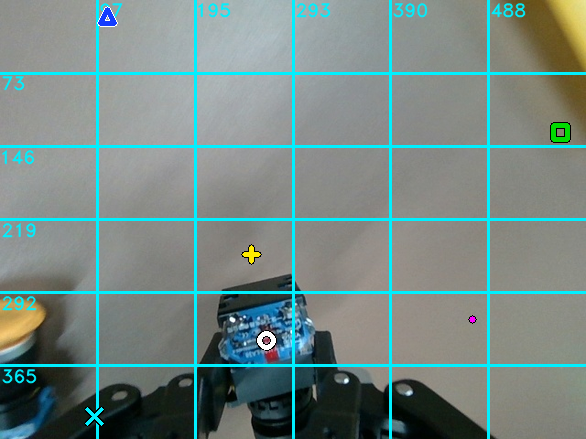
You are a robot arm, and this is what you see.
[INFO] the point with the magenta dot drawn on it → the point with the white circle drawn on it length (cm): 21.4
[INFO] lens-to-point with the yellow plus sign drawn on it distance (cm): 21.7
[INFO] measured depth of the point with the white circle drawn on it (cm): 13.3
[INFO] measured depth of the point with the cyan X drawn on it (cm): 9.7
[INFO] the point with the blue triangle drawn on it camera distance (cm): 17.2
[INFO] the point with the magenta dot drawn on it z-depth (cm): 28.0
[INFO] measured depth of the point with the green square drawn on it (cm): 26.7
